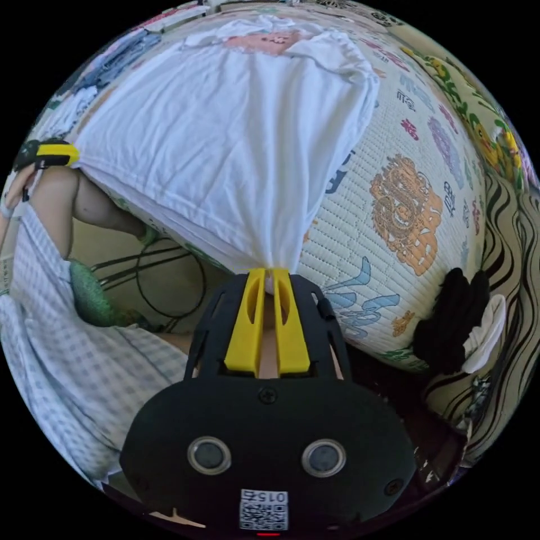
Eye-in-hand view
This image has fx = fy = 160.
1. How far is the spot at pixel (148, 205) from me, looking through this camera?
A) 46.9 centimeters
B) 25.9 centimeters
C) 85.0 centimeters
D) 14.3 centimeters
D
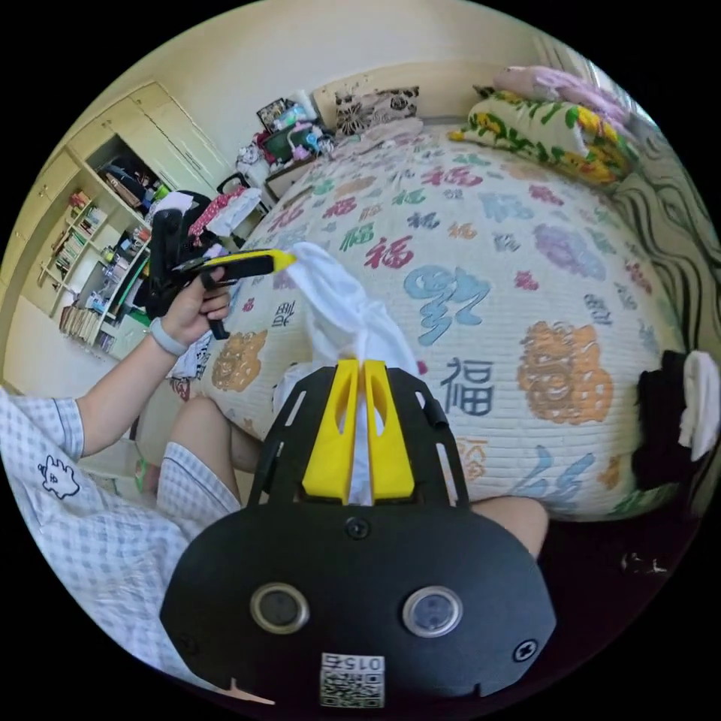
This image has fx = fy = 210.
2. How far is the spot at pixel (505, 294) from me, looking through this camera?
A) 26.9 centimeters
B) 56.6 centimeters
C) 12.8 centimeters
A
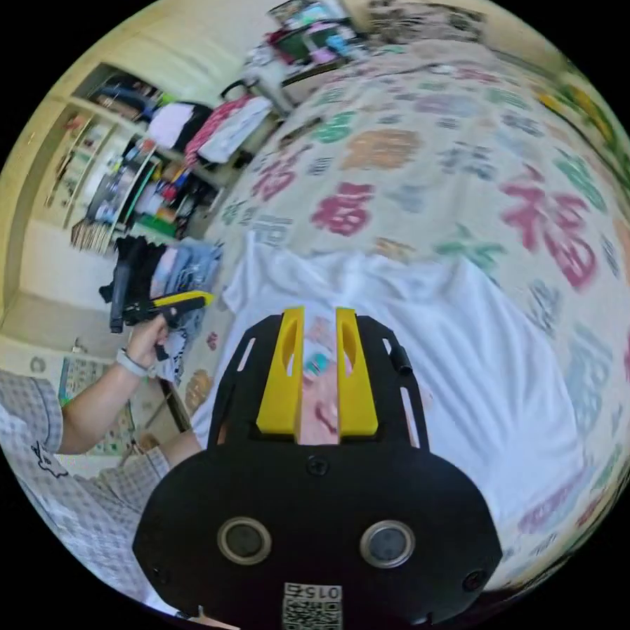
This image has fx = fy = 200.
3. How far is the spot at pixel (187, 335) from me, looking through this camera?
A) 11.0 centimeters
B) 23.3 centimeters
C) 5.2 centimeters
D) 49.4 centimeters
D
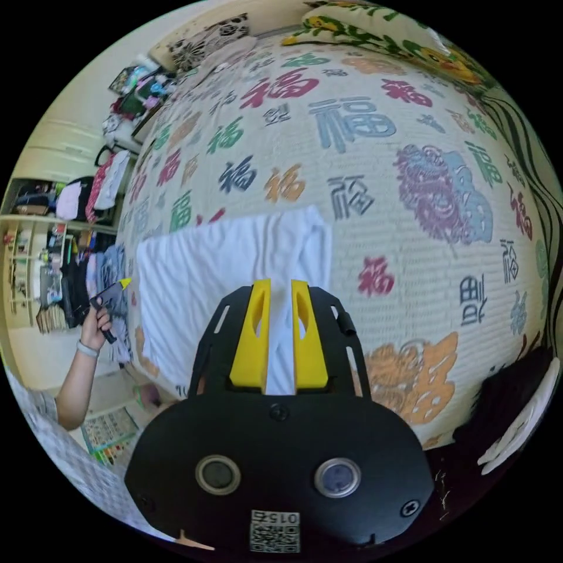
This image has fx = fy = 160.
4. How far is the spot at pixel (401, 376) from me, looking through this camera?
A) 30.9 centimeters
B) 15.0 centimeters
B
